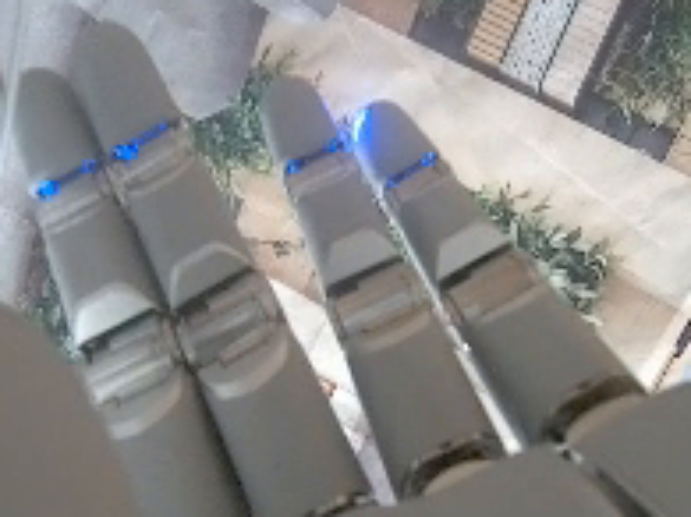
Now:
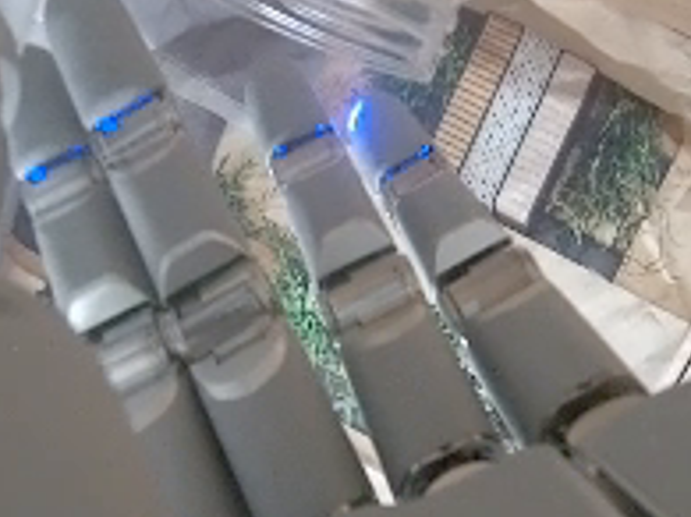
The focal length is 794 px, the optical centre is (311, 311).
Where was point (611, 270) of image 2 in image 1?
[662, 150]
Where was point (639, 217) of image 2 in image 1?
out of view
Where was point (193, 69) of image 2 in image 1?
out of view
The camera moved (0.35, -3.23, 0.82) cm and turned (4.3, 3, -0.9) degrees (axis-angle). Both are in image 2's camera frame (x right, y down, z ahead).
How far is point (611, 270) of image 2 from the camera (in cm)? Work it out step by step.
In image 1: (662, 150)
Lens distortion: small, but non-square pixels can throw off triangulation
Estimated depth ≈ 58.9 cm
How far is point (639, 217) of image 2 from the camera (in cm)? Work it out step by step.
In image 1: out of view, so can't triangulate
Estimated depth ≈ 58.3 cm
